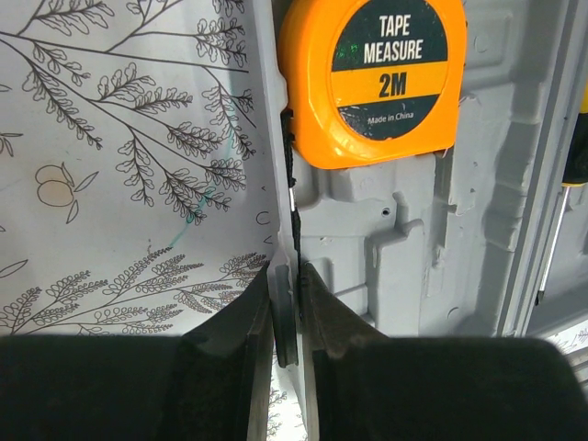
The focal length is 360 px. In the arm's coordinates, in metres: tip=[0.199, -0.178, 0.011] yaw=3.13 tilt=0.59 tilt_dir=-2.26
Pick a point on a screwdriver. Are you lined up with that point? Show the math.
Screwdriver: at (571, 178)
Where the gripper would land: (285, 268)
Error right in the picture ≈ 0.134 m
Error up in the picture ≈ 0.031 m
Picture right, in the arm's axes = (cos(yaw), sin(yaw)) = (cos(3.13), sin(3.13)) = (-1.000, 0.012)
Picture up, in the arm's axes = (-sin(yaw), cos(yaw)) = (-0.012, -1.000)
Move = error right × picture right + error up × picture up = 0.134 × (-1.000, 0.012) + 0.031 × (-0.012, -1.000) = (-0.134, -0.029) m
Goal = tip + move = (0.199, -0.178) + (-0.134, -0.029) = (0.065, -0.207) m
Distance to move = √((-0.134)² + (-0.029)²) = 0.137 m
Lined up (within 0.02 m)? 0.137 ≥ 0.02, so no
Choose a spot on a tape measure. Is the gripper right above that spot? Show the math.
Tape measure: at (372, 69)
Where the gripper would land: (285, 268)
Error right in the picture ≈ 0.017 m
Error up in the picture ≈ 0.077 m
Picture right, in the arm's axes = (cos(yaw), sin(yaw)) = (cos(3.13), sin(3.13)) = (-1.000, 0.012)
Picture up, in the arm's axes = (-sin(yaw), cos(yaw)) = (-0.012, -1.000)
Move = error right × picture right + error up × picture up = 0.017 × (-1.000, 0.012) + 0.077 × (-0.012, -1.000) = (-0.018, -0.077) m
Goal = tip + move = (0.199, -0.178) + (-0.018, -0.077) = (0.181, -0.255) m
Distance to move = √((-0.018)² + (-0.077)²) = 0.079 m
Lined up (within 0.02 m)? 0.079 ≥ 0.02, so no
